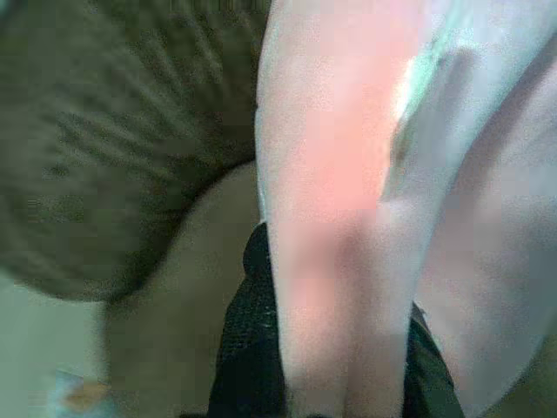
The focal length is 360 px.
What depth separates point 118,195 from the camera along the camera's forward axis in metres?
0.484

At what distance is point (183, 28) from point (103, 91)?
0.129m

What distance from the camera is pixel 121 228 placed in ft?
1.619

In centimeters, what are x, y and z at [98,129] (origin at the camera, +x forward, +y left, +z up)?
(45.4, 23.5, 10.2)

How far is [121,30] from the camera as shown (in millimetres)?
438

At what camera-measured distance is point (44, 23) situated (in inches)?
16.42

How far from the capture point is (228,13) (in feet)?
1.439

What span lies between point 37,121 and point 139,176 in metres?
0.135

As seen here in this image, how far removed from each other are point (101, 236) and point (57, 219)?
58 millimetres

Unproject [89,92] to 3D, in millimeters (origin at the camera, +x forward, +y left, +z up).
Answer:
(441, 240, 145)

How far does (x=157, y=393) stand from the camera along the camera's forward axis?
454mm

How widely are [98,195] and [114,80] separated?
149 mm

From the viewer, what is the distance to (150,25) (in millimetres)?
440

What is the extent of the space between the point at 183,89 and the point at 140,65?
5.9 cm

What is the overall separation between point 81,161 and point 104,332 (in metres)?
0.272

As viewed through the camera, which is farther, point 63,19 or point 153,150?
point 153,150

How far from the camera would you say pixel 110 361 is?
1.712 ft

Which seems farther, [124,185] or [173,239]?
[173,239]

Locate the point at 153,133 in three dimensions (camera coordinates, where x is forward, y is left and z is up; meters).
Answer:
(0.497, 0.179, 0.105)

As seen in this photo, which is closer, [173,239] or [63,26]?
[63,26]

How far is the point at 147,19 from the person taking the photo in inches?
17.20
